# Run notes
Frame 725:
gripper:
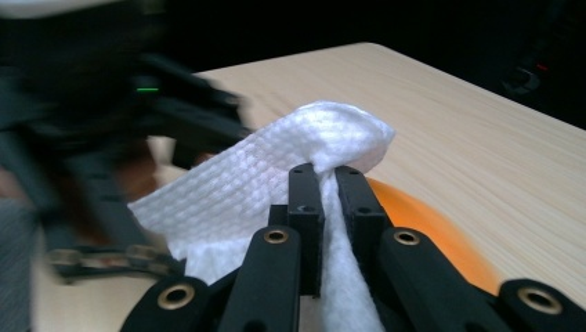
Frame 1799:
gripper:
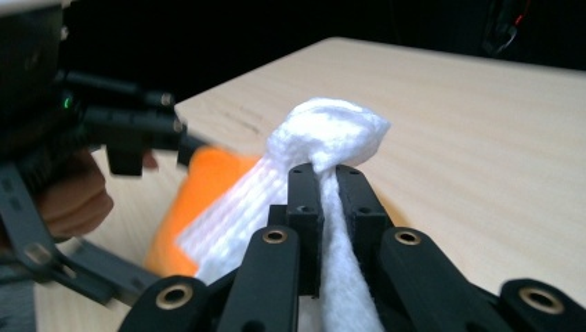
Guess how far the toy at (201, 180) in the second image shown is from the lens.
13.9 cm
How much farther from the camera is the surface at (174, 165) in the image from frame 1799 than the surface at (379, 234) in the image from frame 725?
28.8 cm
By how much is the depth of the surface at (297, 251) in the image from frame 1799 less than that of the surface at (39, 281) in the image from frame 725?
14.0 cm
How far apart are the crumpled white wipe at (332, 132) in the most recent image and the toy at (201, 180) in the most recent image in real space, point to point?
6.4 cm
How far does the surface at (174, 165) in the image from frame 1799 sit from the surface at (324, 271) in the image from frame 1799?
32.8 cm
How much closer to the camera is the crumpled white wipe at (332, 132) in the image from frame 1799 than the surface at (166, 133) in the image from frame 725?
2.1 cm
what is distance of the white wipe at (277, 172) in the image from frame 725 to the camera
12.0 cm
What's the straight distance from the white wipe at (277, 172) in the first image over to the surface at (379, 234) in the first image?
5.4 cm
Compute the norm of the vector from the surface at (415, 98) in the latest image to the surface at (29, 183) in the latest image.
39.4 cm
